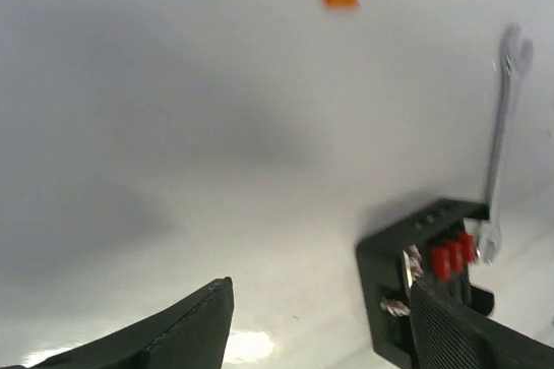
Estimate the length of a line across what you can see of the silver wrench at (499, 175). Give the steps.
Actual size ≈ 17.6 cm
Endpoints: (488, 263), (520, 28)
Size in pixels = √((520 − 488)² + (263 − 28)²) = 237 px
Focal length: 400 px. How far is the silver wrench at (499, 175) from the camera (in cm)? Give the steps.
Depth = focal length × actual size ÷ size in pixels = 400 × 17.6 ÷ 237 = 29.7 cm
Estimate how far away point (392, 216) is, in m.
0.247
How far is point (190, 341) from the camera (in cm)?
10.7
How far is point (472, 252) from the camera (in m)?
0.248
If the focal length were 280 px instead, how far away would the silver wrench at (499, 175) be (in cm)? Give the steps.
Depth = focal length × actual size ÷ size in pixels = 280 × 17.6 ÷ 237 = 20.8 cm
